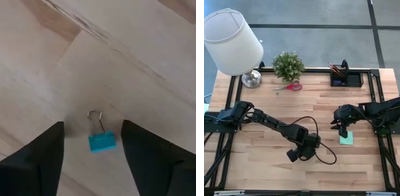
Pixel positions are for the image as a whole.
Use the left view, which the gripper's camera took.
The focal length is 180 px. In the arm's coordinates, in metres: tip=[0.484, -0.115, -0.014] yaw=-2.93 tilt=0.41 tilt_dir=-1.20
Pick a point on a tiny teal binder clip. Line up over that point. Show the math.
Tiny teal binder clip: pixel (101, 141)
Going straight down, the gripper lands at: (96, 130)
Error right in the picture ~ 0.003 m
Error up in the picture ~ -0.006 m
Picture right, in the arm's axes = (cos(yaw), sin(yaw)) = (cos(-2.93), sin(-2.93)) = (-0.978, -0.210)
Picture up, in the arm's axes = (-sin(yaw), cos(yaw)) = (0.210, -0.978)
Move = error right * picture right + error up * picture up = 0.003 * (-0.978, -0.210) + (-0.006) * (0.210, -0.978) = (-0.004, 0.005) m
Target = tip + move = (0.484, -0.115) + (-0.004, 0.005) = (0.480, -0.110) m
Length of the move = sqrt((-0.004)**2 + 0.005**2) = 0.006 m
Lined up before moving (within 0.02 m)? 0.006 < 0.02, so yes
